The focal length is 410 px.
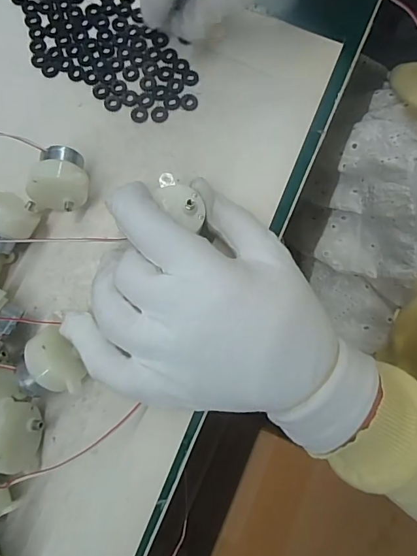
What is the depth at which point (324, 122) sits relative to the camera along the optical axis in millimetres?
251

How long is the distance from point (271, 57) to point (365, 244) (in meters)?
0.172

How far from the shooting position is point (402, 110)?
31.6 centimetres

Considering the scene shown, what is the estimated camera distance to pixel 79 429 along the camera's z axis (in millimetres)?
231

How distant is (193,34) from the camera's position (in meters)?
0.231

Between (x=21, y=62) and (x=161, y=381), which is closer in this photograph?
(x=161, y=381)

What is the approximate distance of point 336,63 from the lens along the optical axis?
25.4 cm

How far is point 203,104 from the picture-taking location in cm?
25.0

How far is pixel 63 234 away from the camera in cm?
24.5

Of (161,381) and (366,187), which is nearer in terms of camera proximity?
(161,381)

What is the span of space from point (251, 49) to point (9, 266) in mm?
203

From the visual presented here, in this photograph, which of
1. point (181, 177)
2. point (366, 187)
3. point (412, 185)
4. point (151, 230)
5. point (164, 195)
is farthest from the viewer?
point (366, 187)

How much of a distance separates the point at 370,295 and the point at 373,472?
0.159m

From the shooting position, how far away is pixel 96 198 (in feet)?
0.810

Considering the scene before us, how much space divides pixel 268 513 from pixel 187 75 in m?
0.445

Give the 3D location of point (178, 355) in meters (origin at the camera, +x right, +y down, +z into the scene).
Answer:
(-0.014, 0.035, 0.198)

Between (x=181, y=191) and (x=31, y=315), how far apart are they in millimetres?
111

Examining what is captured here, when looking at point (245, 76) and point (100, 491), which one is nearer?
point (100, 491)

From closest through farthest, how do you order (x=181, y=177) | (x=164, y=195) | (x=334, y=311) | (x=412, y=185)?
(x=164, y=195), (x=181, y=177), (x=412, y=185), (x=334, y=311)

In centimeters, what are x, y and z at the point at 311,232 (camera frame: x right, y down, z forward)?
(9.7, -4.4, 38.5)

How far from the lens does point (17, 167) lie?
0.251 m

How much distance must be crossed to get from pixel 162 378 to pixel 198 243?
0.068m

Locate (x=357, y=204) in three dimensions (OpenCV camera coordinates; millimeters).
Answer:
(124, -62, 336)
